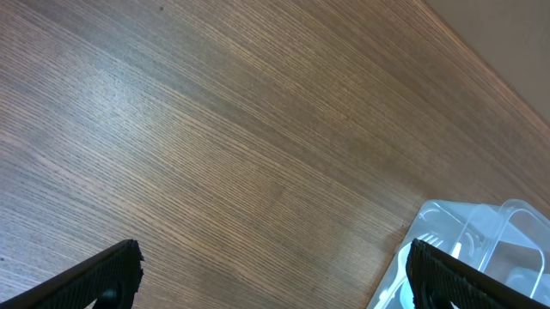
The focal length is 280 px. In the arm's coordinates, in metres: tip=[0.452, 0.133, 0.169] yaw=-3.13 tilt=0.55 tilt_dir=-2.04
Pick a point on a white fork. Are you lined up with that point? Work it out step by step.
White fork: pixel (388, 293)
Spot straight below the gripper: (224, 194)
Gap right in the picture ≈ 0.186 m
Gap up in the picture ≈ -0.116 m
Picture right, in the arm's axes = (cos(yaw), sin(yaw)) = (cos(-3.13), sin(-3.13)) = (-1.000, -0.012)
Picture up, in the arm's axes = (-sin(yaw), cos(yaw)) = (0.012, -1.000)
Move = gap right × picture right + gap up × picture up = 0.186 × (-1.000, -0.012) + (-0.116) × (0.012, -1.000) = (-0.187, 0.114) m
New position = tip + move = (0.452, 0.133) + (-0.187, 0.114) = (0.265, 0.247) m
Distance to move = √((-0.187)² + 0.114²) = 0.219 m
Lined up (within 0.02 m)? 0.219 ≥ 0.02, so no
